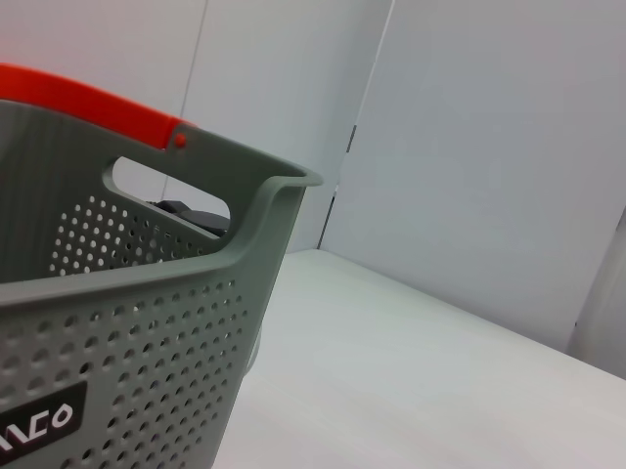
Which would the camera see as farther away: pixel (77,54) or pixel (159,361)?
(A) pixel (159,361) (B) pixel (77,54)
Answer: B
Judging by depth only, is pixel (538,325) nearer to the viewer than pixel (153,54)?
(A) Yes (B) No
Answer: B
Is pixel (511,72) set back farther from the camera than pixel (242,445)?
(A) Yes (B) No
Answer: A
Roughly how far is pixel (77,54) from pixel (511,72) in the actual scene?
(A) 12.6 inches (B) 23.4 inches
Answer: B
Estimate depth: pixel (623,428).
(A) 38.3 inches (B) 24.3 inches
Answer: B
